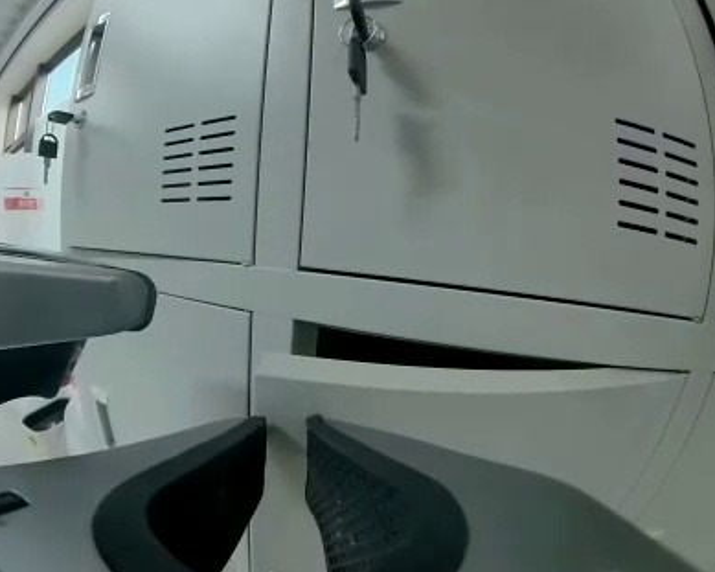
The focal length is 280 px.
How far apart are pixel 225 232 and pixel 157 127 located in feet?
0.363

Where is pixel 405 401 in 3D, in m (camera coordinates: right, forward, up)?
(0.020, 0.108, -0.045)

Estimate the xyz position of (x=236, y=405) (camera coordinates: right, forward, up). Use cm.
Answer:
(-8.7, 18.4, -9.1)

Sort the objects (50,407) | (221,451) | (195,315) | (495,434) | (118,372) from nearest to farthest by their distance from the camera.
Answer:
(221,451) < (495,434) < (195,315) < (118,372) < (50,407)

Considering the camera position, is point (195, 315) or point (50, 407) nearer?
point (195, 315)

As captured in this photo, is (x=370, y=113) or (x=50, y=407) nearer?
(x=370, y=113)

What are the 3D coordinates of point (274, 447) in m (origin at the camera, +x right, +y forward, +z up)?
(-0.032, 0.104, -0.069)

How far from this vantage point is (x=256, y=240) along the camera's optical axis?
0.162 m

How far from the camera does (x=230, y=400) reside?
18.4 cm

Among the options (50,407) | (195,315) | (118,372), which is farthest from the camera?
(50,407)

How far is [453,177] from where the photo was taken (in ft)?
0.453

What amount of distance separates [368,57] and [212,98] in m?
0.108

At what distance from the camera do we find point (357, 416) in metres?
0.108

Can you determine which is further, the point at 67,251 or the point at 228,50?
the point at 67,251

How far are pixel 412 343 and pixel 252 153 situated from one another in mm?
151

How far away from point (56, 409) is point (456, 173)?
4.831 feet

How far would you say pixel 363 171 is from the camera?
14.5 centimetres

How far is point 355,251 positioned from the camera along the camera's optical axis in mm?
153

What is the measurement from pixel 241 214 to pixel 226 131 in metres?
0.059

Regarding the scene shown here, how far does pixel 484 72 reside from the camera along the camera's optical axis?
125 millimetres

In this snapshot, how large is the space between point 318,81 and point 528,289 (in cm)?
16.2

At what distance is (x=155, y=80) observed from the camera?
6.02 inches

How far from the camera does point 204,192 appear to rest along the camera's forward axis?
162 mm
